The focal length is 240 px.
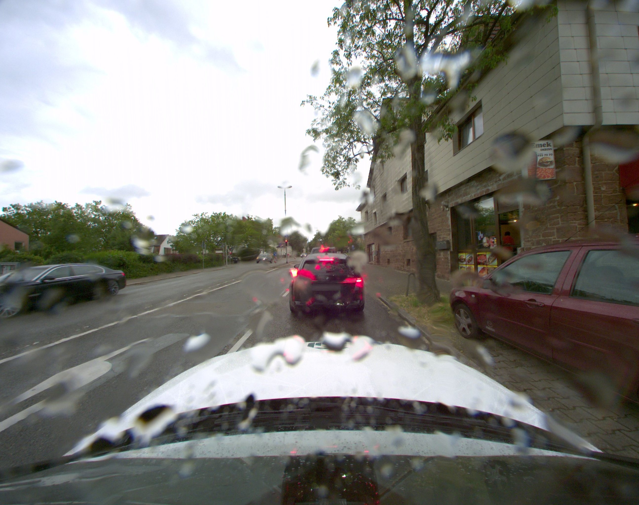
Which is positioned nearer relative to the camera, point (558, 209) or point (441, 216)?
point (558, 209)

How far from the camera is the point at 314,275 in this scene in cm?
545

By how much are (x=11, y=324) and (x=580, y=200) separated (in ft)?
44.5

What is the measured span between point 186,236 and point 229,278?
41.5 meters

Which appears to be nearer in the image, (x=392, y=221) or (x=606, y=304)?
(x=606, y=304)

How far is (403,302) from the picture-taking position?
6398mm

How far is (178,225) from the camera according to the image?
53.3 m

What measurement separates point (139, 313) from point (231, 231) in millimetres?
50874

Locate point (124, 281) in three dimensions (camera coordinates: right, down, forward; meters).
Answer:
(-8.84, 1.34, 10.59)

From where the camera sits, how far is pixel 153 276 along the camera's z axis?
20.2 meters

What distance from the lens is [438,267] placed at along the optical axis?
34.9 feet

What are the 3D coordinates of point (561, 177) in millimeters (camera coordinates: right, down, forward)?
(5296, -1617, 5336)

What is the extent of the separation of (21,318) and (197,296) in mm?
4242

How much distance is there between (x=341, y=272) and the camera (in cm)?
552

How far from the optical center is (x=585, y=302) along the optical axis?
6.90 ft

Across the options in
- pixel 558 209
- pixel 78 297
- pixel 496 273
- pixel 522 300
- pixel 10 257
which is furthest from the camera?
pixel 10 257

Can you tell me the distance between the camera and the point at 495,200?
7.52 m

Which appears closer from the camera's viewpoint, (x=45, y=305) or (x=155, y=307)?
(x=155, y=307)

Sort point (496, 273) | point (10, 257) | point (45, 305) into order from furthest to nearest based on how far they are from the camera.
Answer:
point (10, 257) > point (45, 305) > point (496, 273)

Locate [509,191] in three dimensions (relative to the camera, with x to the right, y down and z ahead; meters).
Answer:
(5.48, -1.72, 7.08)

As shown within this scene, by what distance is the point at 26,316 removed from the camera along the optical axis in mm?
6697

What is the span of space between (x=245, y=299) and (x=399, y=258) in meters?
10.9

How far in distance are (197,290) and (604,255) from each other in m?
11.5
